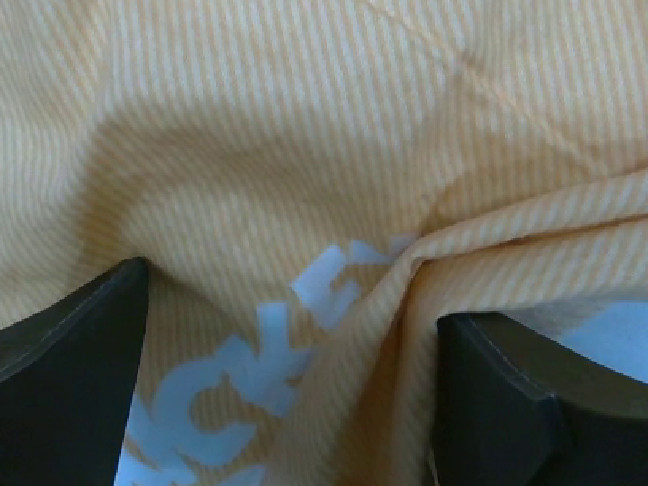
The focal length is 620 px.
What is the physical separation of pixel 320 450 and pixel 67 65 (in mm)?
90

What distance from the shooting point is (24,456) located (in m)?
0.09

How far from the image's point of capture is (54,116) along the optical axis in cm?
12.2

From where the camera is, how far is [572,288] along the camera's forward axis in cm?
10.4

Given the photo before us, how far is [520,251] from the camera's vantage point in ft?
0.35

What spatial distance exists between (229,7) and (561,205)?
2.61 inches

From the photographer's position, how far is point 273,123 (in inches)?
4.32

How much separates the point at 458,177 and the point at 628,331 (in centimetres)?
4.5

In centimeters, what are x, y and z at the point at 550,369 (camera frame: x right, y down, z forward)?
(3.0, 1.7, 8.6)

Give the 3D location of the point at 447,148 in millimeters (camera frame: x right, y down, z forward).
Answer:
(22, -17, 111)

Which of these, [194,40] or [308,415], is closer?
[194,40]

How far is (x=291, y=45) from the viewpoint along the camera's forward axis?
106 millimetres

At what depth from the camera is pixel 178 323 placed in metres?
0.14

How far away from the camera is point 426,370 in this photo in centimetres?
11.5

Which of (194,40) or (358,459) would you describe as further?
(358,459)

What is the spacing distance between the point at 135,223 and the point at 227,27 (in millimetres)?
46

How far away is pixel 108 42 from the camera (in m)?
0.11

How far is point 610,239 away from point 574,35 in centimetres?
3.5

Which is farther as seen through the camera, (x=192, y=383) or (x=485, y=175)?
(x=192, y=383)

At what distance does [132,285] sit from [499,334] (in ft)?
0.25

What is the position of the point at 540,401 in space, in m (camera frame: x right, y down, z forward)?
(0.024, 0.018, 0.072)
